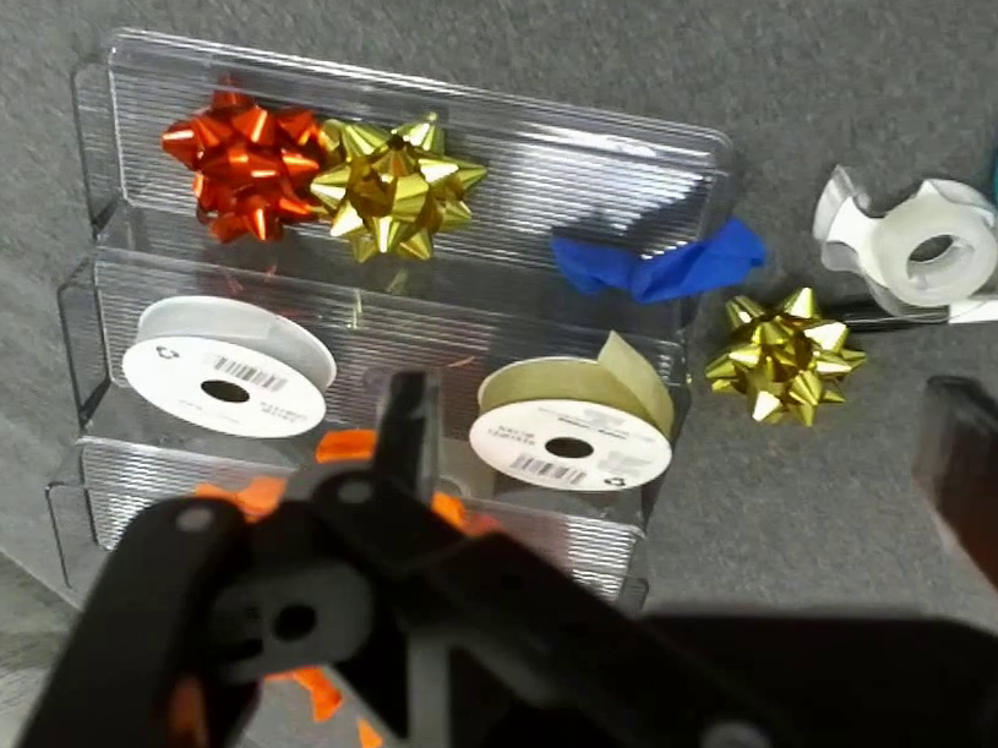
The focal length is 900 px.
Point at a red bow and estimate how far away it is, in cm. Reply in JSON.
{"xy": [243, 165], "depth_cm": 35.7}
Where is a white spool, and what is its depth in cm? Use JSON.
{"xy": [224, 362], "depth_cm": 35.1}
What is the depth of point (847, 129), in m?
0.357
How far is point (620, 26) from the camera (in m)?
0.343
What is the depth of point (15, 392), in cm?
48.1
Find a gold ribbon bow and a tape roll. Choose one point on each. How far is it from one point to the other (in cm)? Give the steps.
Gold ribbon bow: pixel (787, 355), depth ≈ 39.5 cm
Tape roll: pixel (906, 233), depth ≈ 36.3 cm
Gap across the image ≈ 6.4 cm
Depth gap = 39.5 - 36.3 = 3.2 cm
Total distance = √(gap across the image² + depth gap²) = √(6.4² + 3.2²) = 7.2 cm
